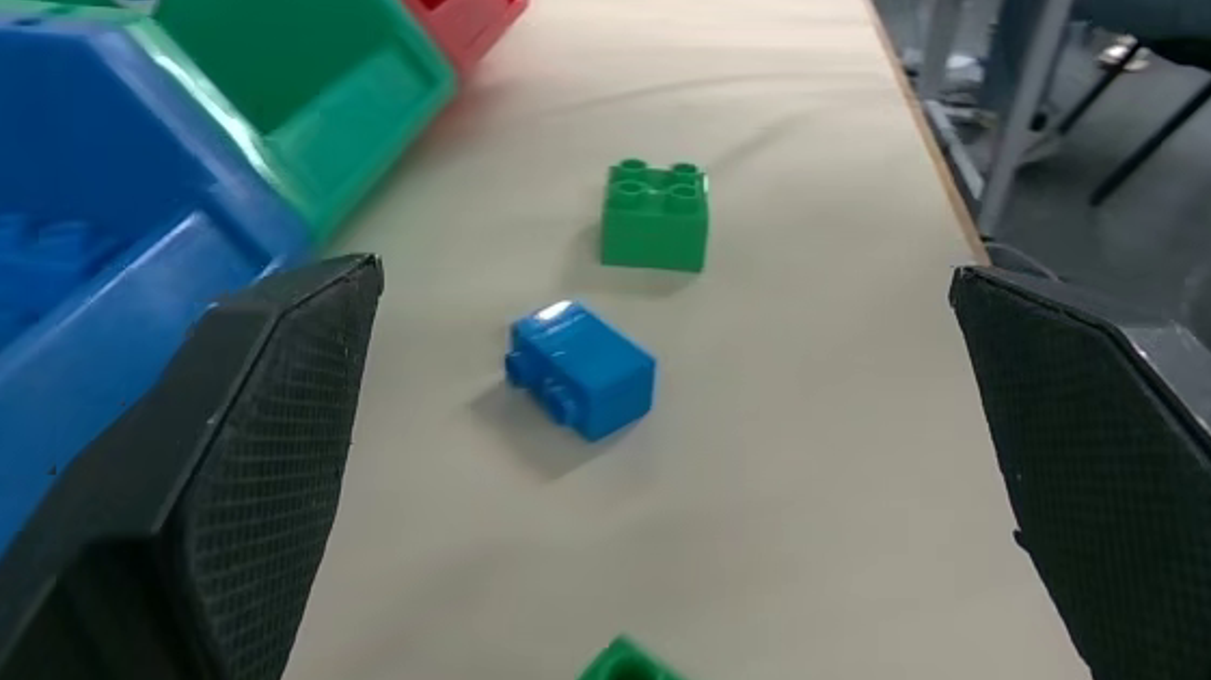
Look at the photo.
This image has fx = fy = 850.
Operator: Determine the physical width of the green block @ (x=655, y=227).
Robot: ~3.2 cm
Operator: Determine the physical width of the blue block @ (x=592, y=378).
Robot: ~2.5 cm
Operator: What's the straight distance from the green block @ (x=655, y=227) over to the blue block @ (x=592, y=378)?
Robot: ~7.5 cm
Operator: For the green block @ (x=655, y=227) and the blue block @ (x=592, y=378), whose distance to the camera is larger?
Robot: the green block
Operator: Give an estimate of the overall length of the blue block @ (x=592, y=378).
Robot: ~3.8 cm
